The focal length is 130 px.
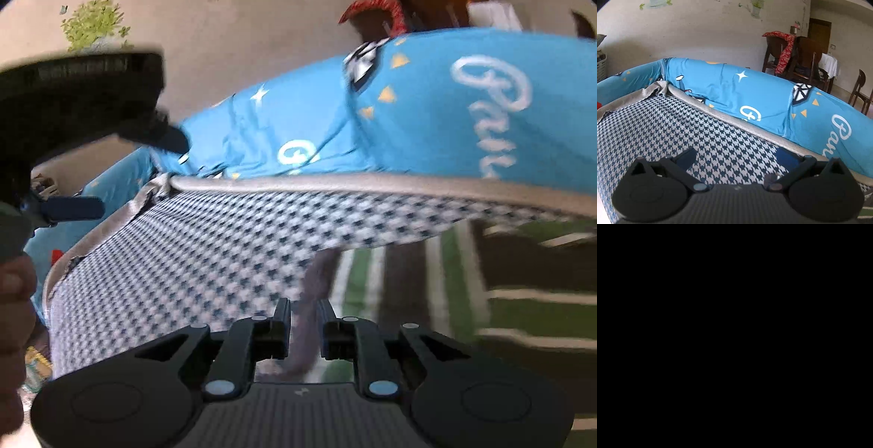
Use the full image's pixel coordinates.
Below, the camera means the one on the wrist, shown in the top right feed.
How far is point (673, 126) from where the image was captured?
403 mm

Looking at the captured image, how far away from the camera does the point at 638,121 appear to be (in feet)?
1.284

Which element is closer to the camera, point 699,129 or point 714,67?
point 699,129

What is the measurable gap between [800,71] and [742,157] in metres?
1.314

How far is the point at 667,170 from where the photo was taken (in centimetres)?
7.2

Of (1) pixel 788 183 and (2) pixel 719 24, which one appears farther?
(2) pixel 719 24

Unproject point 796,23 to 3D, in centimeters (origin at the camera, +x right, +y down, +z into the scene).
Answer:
(114.8, -189.3, 182.0)

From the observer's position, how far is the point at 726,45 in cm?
128.9

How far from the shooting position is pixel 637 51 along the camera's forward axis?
73.4 cm

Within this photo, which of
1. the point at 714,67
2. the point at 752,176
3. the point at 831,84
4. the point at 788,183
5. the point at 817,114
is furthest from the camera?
the point at 831,84

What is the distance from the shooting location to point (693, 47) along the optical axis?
107.6 cm

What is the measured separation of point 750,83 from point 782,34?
1.182m

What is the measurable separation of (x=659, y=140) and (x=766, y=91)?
1.219 ft

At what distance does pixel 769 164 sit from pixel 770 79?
25.4 cm

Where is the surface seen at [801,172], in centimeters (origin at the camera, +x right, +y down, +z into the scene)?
(4.1, 3.5, 7.1)

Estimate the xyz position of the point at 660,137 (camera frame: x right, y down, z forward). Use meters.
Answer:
(-0.249, 0.058, 0.357)

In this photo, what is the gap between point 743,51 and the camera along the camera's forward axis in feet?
4.789

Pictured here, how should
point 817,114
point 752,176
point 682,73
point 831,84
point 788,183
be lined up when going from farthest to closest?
point 831,84 → point 682,73 → point 817,114 → point 752,176 → point 788,183

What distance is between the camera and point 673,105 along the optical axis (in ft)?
1.644

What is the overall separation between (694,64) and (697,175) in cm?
46.9

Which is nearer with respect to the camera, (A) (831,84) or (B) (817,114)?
(B) (817,114)

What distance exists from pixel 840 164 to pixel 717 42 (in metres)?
1.455

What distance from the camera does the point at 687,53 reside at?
1063mm
